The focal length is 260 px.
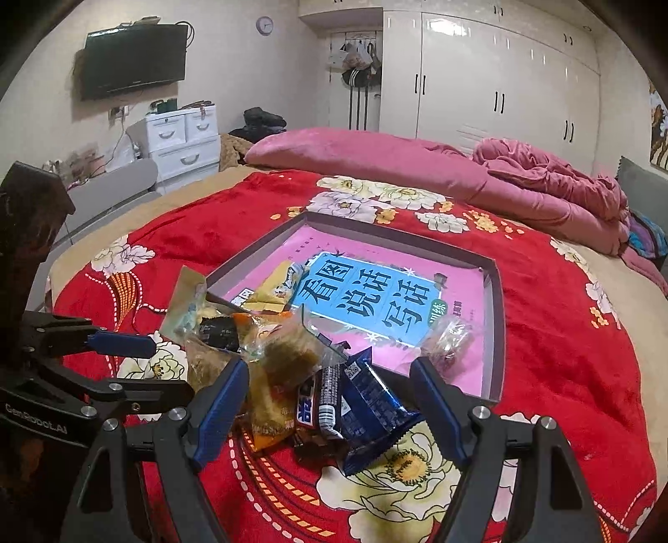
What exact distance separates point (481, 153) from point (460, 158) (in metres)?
0.22

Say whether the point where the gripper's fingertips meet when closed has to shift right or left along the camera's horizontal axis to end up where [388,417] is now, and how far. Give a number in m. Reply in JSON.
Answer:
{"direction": "right", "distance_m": 0.034}

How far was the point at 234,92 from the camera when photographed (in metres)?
1.62

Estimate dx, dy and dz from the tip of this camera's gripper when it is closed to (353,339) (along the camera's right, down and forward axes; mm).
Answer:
(20, 7, 108)

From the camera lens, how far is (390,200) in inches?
20.16

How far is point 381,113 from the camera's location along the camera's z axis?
2136 millimetres

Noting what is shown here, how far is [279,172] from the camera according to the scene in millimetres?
674

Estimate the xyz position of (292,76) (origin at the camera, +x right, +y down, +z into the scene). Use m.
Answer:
(-0.438, -2.424, 2.090)

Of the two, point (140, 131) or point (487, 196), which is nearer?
point (487, 196)

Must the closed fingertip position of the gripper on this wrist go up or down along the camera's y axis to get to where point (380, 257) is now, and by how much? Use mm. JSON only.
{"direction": "up", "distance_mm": 85}

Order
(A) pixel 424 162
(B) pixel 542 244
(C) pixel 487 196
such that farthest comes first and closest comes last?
(A) pixel 424 162, (C) pixel 487 196, (B) pixel 542 244

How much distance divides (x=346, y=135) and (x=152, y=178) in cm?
106.2

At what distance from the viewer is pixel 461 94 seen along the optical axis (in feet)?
5.45

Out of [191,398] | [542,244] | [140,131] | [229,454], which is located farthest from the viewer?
[140,131]

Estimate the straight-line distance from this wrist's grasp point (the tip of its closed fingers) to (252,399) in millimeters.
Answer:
71

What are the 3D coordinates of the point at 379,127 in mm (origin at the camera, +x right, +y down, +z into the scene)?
(507, -1719, 2243)

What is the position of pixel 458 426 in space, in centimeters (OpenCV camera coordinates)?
(4.2, 4.4, 6.8)

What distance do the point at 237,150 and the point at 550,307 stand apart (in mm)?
1894

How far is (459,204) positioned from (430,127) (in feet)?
7.26

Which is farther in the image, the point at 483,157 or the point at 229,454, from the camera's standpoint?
the point at 483,157

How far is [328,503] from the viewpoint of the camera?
12.2cm

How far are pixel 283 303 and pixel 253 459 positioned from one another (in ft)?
0.43

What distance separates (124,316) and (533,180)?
0.94 metres

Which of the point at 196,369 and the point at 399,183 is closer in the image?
the point at 196,369

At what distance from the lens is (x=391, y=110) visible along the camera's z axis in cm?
207.4

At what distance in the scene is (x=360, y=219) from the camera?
43.2cm

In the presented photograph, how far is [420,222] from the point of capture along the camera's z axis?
404mm
